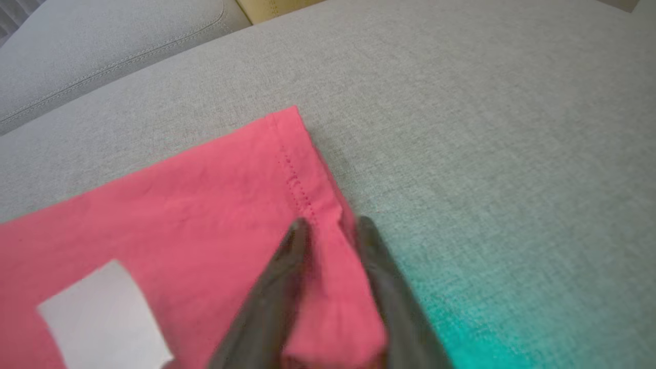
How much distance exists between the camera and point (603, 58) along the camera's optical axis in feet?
0.47

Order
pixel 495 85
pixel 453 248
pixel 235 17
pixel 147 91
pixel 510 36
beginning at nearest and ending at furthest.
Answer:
pixel 453 248
pixel 495 85
pixel 510 36
pixel 147 91
pixel 235 17

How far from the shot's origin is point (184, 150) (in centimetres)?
12.9

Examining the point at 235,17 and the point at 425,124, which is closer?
the point at 425,124

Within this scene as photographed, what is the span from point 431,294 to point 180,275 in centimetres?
9.5

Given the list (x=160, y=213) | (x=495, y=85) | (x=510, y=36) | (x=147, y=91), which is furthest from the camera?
(x=147, y=91)

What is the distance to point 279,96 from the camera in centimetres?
15.6

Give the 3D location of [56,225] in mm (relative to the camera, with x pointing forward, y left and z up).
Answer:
(121, 136, -10)

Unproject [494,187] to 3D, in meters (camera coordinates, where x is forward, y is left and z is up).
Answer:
(0.105, -0.070, 0.007)

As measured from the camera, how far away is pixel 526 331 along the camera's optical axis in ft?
0.26

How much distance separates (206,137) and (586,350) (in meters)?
0.19

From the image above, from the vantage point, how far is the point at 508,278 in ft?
0.28

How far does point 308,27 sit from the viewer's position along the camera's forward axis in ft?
0.70

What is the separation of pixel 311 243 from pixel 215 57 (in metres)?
0.20

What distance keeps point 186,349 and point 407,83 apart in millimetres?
165

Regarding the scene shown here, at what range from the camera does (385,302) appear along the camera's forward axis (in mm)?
70

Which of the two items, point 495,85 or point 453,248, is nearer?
point 453,248

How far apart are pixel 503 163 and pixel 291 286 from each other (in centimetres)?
10.3

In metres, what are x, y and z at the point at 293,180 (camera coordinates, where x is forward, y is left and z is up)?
(0.113, 0.015, 0.011)

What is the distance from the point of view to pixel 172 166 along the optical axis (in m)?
0.12

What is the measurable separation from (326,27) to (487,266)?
0.705ft

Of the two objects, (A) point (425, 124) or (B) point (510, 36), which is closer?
(A) point (425, 124)

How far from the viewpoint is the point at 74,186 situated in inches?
5.54
